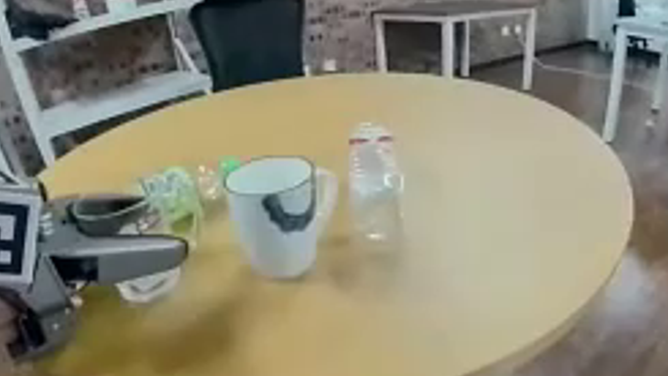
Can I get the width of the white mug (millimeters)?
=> 78 mm
